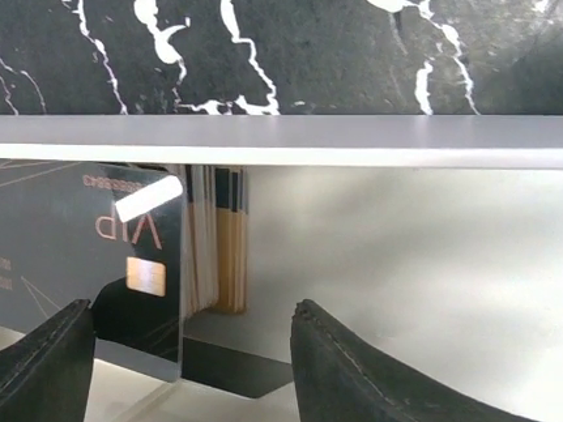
Taking depth into account, the spot at pixel column 196, row 421 and the spot at pixel column 482, row 331 are 91 mm apart.
distance from the spot at pixel column 433, row 175 to the spot at pixel column 218, row 318 is roughly 86 mm
Along the camera's viewing axis, the spot at pixel column 498, row 54 is 155 mm out.
As the crow flies, the spot at pixel column 549, row 420 to the spot at pixel column 498, row 54 is 101 mm.
The distance from the camera to the spot at pixel column 73, row 197 is 138 mm.
Relative to the camera, the spot at pixel column 218, row 318 sits at a depth of 197 mm.
The distance from the camera to the spot at pixel column 433, row 175 is 164 mm.
Seen from the camera, the spot at pixel column 482, row 331 lies at a depth of 168 mm.
